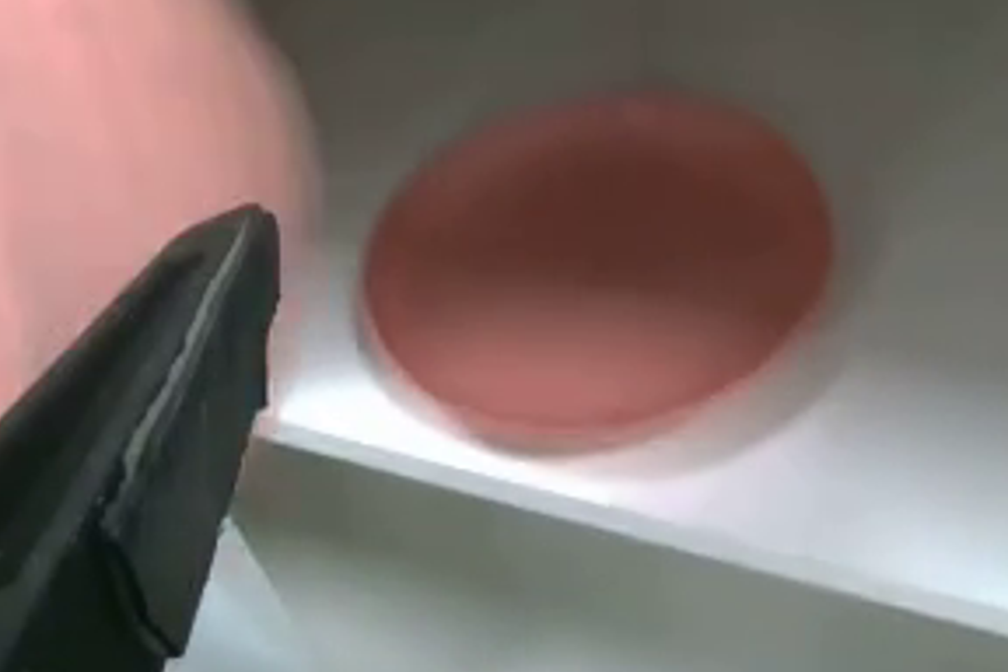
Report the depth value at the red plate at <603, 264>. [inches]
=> ~17.1 in
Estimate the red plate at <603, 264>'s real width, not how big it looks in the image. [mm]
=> ~176 mm
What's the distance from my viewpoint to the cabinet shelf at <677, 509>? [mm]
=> ~377 mm
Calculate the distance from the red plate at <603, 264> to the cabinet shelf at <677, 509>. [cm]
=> ~10.2 cm
